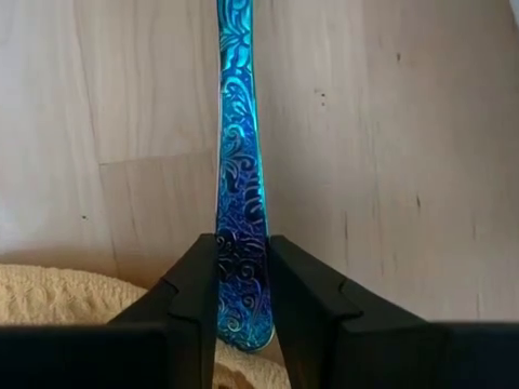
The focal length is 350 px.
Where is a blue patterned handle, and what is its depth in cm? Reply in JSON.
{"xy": [244, 329], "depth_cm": 10.2}
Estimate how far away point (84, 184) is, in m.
0.126
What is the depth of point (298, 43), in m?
0.110
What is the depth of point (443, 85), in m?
0.106
